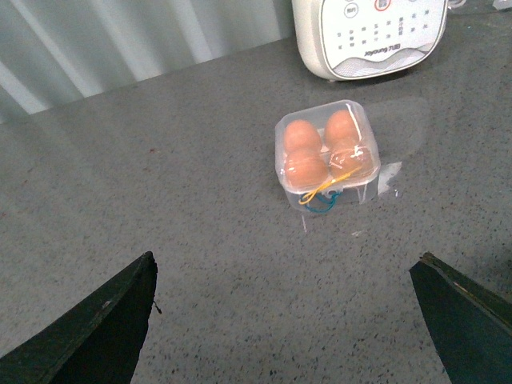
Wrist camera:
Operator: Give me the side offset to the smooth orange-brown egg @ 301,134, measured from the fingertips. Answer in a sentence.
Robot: The side offset from the fingertips to the smooth orange-brown egg @ 301,134 works out to 3.9 cm right.
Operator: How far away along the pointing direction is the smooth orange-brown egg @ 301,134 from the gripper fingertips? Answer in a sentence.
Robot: The forward distance from the fingertips along the gripper's axis to the smooth orange-brown egg @ 301,134 is 24.6 cm.
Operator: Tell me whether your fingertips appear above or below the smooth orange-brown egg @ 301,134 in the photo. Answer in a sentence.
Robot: In the photo, the fingertips are below the smooth orange-brown egg @ 301,134.
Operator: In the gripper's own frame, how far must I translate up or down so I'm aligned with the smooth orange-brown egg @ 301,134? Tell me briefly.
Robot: It's 4.1 cm down.
